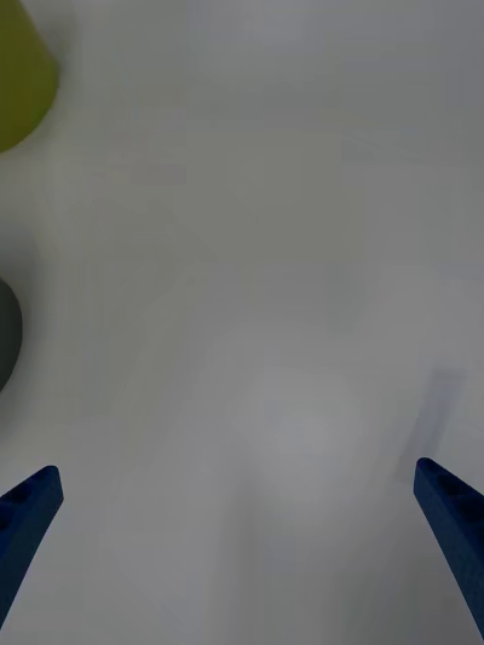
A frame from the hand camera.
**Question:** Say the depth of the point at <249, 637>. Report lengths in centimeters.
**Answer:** 30

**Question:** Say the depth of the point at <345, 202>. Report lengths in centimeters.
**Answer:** 40

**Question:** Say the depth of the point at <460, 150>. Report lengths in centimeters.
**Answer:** 40

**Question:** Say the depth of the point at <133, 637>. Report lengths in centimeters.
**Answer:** 31

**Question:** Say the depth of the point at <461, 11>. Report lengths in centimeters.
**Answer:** 45

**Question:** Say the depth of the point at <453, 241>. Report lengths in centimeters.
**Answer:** 37

